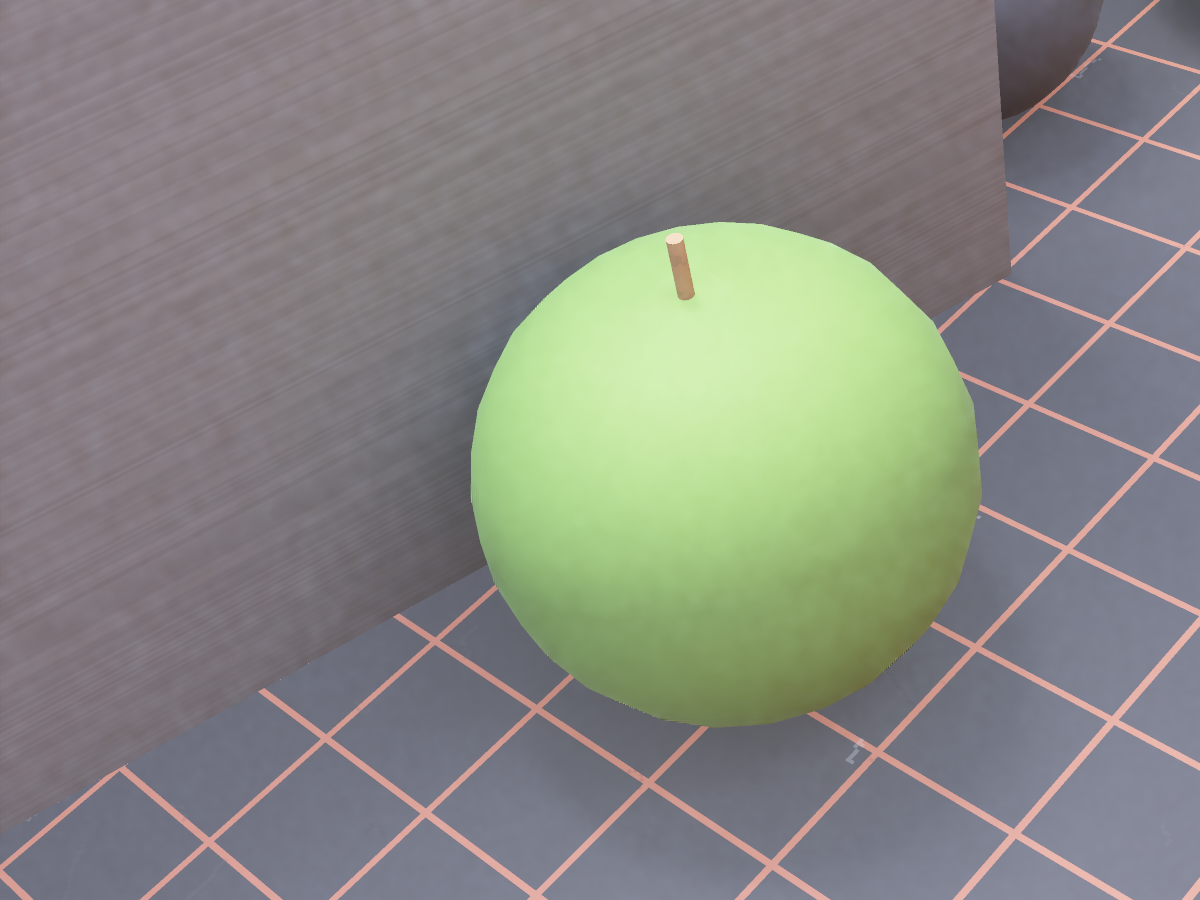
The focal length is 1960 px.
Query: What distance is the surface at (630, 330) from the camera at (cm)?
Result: 27.5
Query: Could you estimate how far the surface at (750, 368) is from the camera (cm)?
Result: 26.7
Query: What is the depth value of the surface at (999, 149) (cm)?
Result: 35.6
